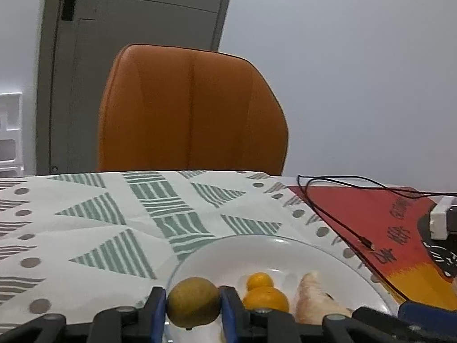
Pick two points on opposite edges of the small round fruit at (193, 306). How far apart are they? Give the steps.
True size ≈ 2.2 cm
Edge pixels: (193, 277), (193, 327)
Size in the image = 327 - 277 = 50 px
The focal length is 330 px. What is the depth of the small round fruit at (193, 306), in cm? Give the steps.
Distance = focal length · true size / size in the image = 330 · 2.2 / 50 = 14.5 cm
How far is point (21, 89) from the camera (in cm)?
131.7
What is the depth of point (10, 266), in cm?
26.0
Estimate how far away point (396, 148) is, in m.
0.802
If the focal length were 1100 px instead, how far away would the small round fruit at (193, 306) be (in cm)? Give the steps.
Distance = focal length · true size / size in the image = 1100 · 2.2 / 50 = 48.4 cm
